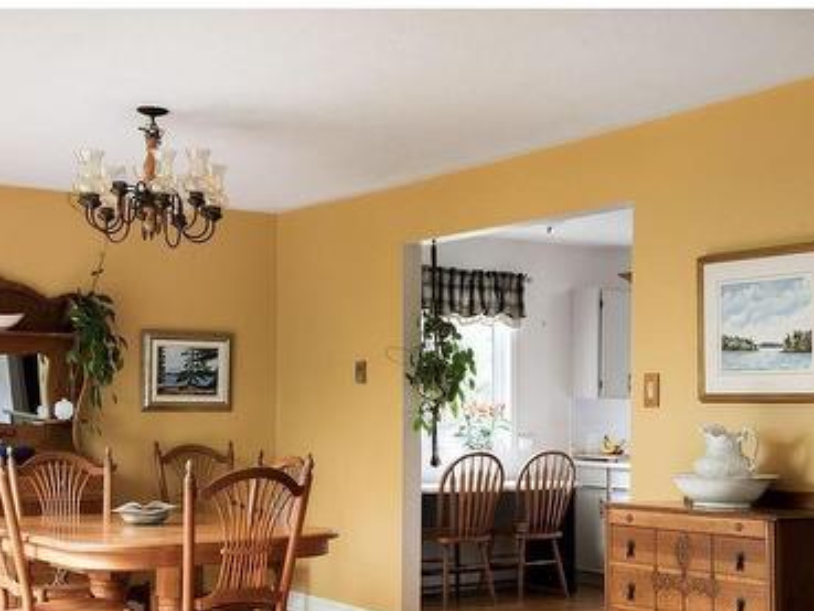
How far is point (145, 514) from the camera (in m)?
5.543
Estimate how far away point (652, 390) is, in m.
5.535
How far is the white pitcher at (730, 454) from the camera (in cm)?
482.4
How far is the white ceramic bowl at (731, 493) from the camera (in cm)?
478.1
